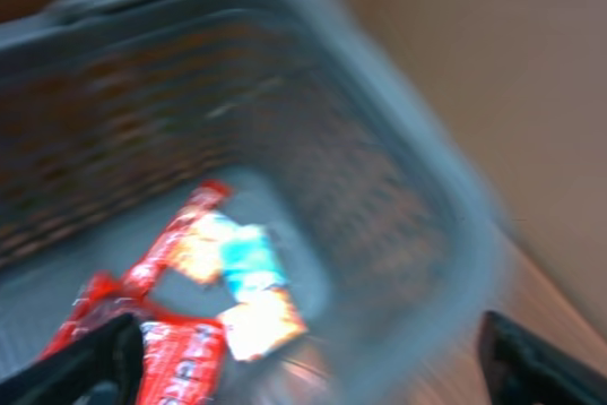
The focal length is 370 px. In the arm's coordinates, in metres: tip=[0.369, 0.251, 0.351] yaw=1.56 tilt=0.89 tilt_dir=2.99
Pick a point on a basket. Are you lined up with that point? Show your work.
Basket: pixel (126, 97)
Where the gripper would land, going straight down: (255, 355)
Offset right in the picture ≈ -0.126 m
Offset up in the picture ≈ 0.189 m
Picture right, in the arm's axes = (cos(yaw), sin(yaw)) = (cos(1.56), sin(1.56)) = (0.011, 1.000)
Picture up, in the arm's axes = (-sin(yaw), cos(yaw)) = (-1.000, 0.011)
Move = offset right × picture right + offset up × picture up = -0.126 × (0.011, 1.000) + 0.189 × (-1.000, 0.011) = (-0.190, -0.124) m
New position = tip + move = (0.369, 0.251) + (-0.190, -0.124) = (0.179, 0.127) m
Length of the move = √((-0.190)² + (-0.124)²) = 0.227 m
Lined up (within 0.02 m)? 0.227 ≥ 0.02, so no
